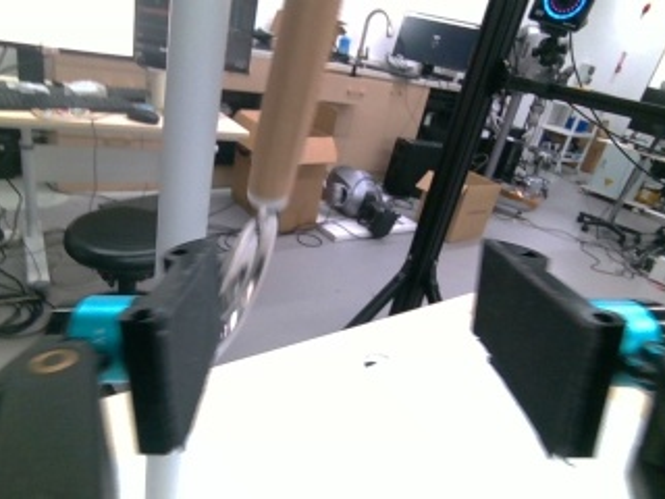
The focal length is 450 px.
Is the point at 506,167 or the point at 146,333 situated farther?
the point at 506,167

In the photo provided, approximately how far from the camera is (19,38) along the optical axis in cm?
132.3

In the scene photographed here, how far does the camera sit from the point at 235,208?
8.625ft

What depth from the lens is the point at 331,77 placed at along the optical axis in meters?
2.71

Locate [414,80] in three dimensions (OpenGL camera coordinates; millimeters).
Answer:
(595, 1236, -3325)

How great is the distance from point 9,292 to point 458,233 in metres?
2.34

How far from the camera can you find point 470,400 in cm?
56.0

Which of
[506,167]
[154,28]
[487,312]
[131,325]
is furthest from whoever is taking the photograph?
[506,167]

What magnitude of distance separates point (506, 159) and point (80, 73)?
329.5 centimetres

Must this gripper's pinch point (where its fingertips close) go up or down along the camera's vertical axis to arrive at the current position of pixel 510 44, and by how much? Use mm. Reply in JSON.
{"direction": "up", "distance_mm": 566}

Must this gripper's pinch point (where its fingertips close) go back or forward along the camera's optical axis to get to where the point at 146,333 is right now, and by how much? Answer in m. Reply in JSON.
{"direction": "back", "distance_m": 0.046}

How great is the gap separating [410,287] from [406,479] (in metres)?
1.18

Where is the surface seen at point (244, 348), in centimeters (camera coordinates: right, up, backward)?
(-31.0, -34.5, -156.3)

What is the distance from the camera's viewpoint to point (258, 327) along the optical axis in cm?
168.3

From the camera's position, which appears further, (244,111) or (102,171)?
(244,111)

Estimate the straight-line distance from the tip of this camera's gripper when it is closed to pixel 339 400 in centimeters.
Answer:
42.7

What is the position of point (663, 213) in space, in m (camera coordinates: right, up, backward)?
(3.106, 0.342, -4.395)

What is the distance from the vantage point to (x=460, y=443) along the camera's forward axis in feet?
1.61

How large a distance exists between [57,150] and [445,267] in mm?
1978

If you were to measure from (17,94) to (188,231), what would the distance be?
5.150 ft

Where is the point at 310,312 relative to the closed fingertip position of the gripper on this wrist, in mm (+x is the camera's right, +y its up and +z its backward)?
(-94, -250, -1723)

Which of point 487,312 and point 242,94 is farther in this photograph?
point 242,94

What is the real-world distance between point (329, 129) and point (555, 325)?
101.38 inches

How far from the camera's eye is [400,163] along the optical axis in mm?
3370

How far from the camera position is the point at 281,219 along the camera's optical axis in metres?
2.41

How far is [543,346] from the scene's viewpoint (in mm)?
83

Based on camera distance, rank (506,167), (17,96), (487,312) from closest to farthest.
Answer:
1. (487,312)
2. (17,96)
3. (506,167)
